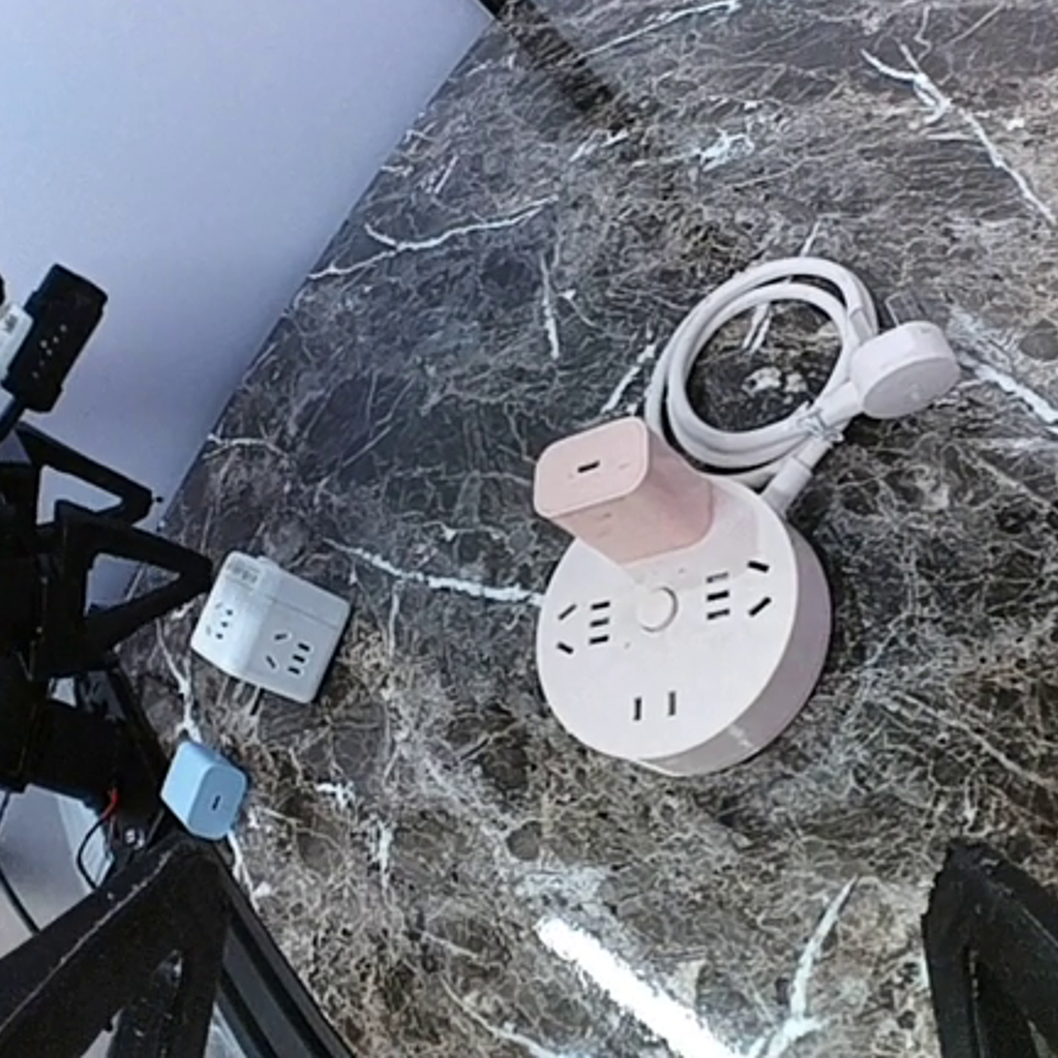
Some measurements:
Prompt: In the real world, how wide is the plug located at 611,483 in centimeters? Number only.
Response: 5.7

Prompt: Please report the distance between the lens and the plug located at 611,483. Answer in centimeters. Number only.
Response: 25.3

